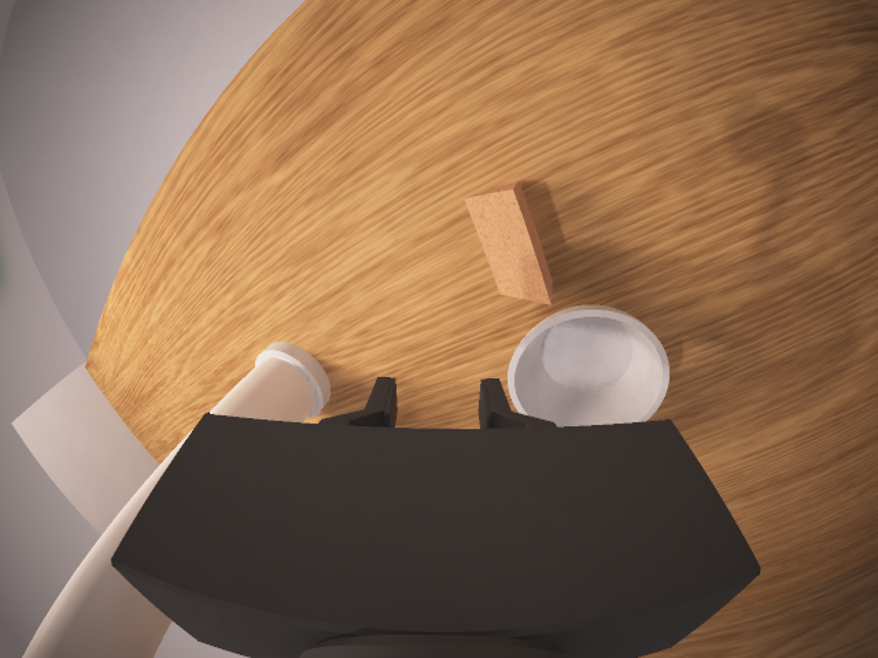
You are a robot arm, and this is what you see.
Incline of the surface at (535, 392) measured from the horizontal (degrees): 66
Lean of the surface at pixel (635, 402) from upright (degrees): 21
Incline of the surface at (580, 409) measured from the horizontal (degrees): 64
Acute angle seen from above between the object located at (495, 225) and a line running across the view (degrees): 67
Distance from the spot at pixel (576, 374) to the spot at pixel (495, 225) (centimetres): 14
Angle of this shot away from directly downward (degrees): 34
